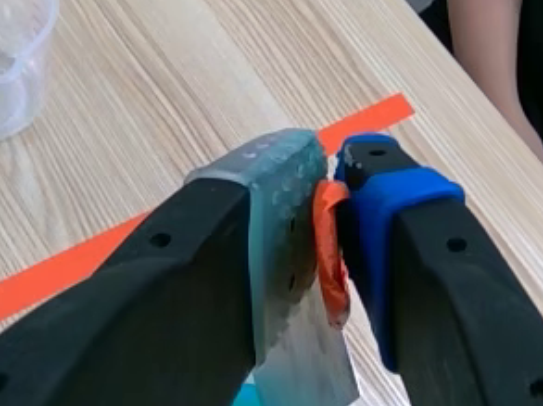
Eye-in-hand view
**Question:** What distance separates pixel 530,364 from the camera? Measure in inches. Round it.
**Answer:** Around 3 in.

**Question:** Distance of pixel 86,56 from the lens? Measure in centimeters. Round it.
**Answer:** It's roughly 49 cm from the lens.

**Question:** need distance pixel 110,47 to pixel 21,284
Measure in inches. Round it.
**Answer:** Best guess: 7 in.

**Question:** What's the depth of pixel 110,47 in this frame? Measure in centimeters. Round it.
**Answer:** Its depth is about 50 cm.

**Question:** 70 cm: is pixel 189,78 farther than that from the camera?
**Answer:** no

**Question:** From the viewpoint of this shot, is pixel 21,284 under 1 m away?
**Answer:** yes

